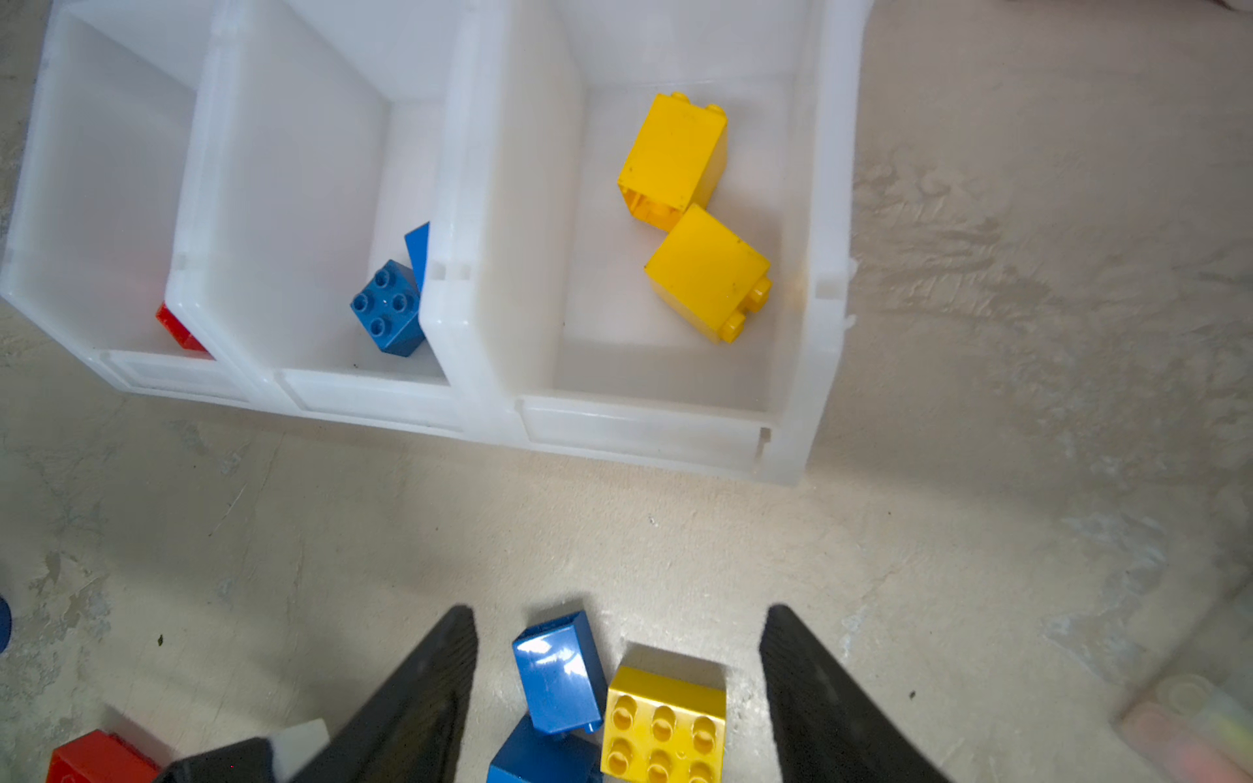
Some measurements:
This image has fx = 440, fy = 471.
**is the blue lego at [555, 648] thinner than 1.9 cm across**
No

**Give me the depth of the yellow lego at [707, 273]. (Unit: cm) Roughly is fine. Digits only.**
17

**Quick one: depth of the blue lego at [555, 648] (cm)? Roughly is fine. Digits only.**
20

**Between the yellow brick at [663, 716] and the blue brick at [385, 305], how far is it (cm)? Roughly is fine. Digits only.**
21

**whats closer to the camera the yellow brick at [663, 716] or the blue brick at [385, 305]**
yellow brick

